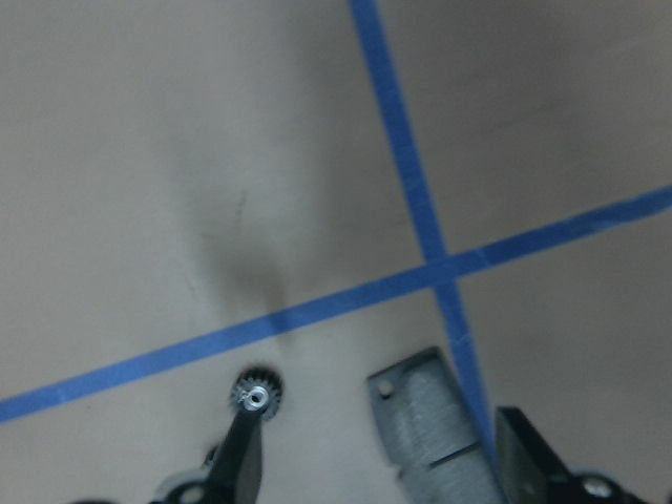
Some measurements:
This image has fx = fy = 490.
Q: Please tell me the depth of the surface at (369, 249) as seen from the camera. Give it in meters.
A: ~0.201 meters
Q: I want to know how far the surface at (197, 351) is from the camera. Give it in meters.
A: ~0.209 meters
Q: The surface at (582, 36) or the surface at (563, 411), which one's closer?
A: the surface at (582, 36)
Q: Range to the surface at (8, 419)? Give it in meters.
A: ~0.213 meters
Q: What distance is the surface at (263, 412) from the camera at? Give it in meters.
A: ~0.212 meters
Q: What distance is the surface at (398, 333) from the camera at? Give it in meters.
A: ~0.208 meters
Q: how far the surface at (369, 249) from the surface at (563, 411)
Give it in meters.
A: ~0.114 meters
